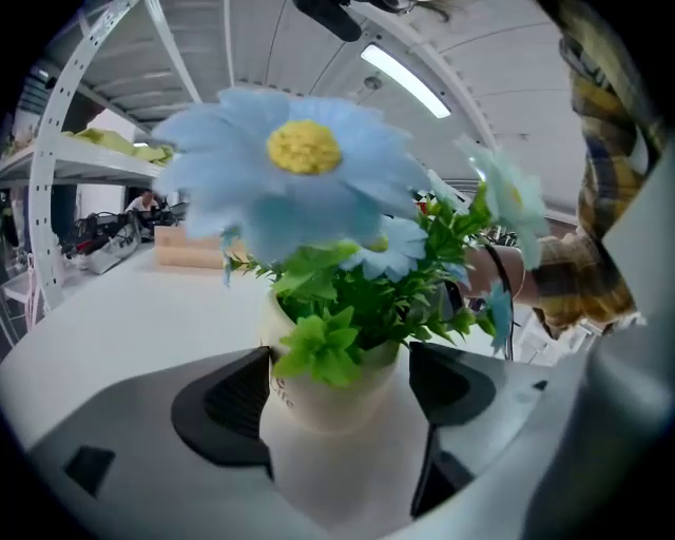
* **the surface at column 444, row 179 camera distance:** 3.51 m
